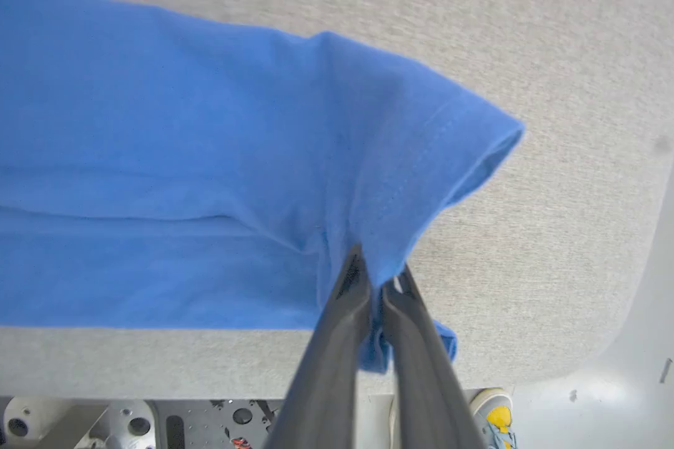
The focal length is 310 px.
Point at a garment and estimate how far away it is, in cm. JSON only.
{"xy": [151, 155], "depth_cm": 13.2}
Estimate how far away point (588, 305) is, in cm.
23.7
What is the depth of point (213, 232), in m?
0.147
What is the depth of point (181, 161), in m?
0.135
